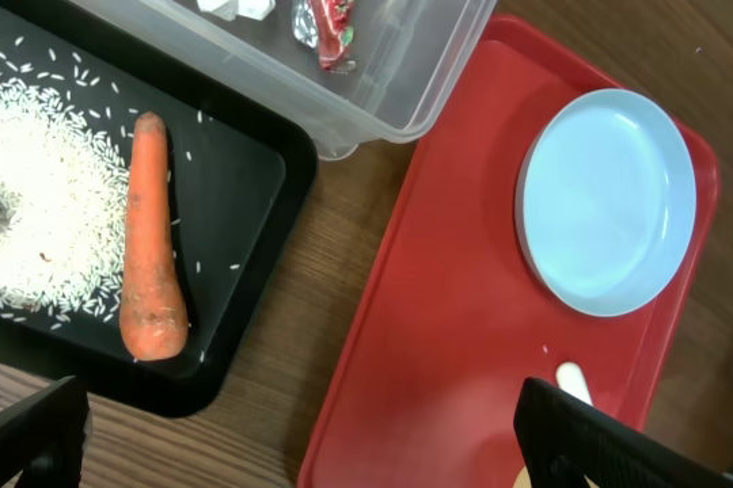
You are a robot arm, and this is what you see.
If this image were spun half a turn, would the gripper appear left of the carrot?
yes
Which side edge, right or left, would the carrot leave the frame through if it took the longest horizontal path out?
right
